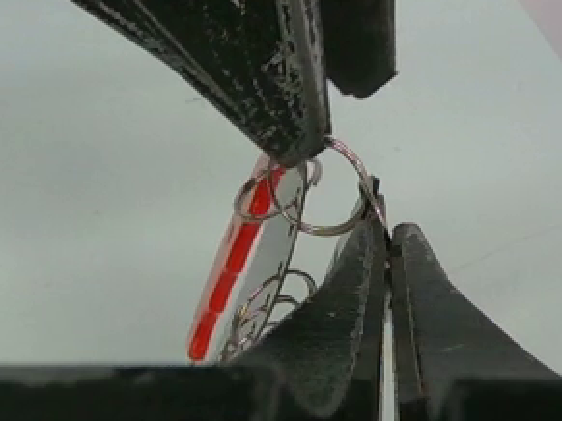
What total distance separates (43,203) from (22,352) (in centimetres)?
9.5

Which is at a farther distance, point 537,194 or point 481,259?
point 537,194

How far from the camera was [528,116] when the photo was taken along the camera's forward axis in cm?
66.7

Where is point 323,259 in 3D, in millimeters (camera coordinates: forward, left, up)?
(524, -30, -33)

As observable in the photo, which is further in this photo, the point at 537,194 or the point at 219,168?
the point at 537,194

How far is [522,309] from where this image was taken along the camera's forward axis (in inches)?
21.63

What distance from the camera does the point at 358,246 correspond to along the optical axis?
0.13 m

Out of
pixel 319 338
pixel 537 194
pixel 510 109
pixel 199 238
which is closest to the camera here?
pixel 319 338

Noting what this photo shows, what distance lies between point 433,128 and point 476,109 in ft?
0.18

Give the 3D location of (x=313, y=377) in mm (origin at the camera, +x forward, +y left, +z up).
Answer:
(78, -3, -17)

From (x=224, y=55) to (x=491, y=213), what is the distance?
0.49 meters

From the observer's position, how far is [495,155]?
0.63 meters

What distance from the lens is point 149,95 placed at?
1.826 feet

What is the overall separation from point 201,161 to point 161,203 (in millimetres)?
46

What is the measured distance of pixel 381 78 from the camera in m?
0.15

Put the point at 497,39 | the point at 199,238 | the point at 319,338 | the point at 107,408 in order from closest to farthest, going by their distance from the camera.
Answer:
the point at 107,408 < the point at 319,338 < the point at 199,238 < the point at 497,39

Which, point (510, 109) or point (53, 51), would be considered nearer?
point (53, 51)

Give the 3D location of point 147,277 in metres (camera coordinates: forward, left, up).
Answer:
(0.483, 0.080, -0.040)

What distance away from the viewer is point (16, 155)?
0.50m

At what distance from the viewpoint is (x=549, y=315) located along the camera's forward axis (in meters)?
0.55

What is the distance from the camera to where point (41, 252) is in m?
0.47

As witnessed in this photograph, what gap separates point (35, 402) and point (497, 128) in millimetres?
648

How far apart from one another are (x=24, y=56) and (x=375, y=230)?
1.523 ft
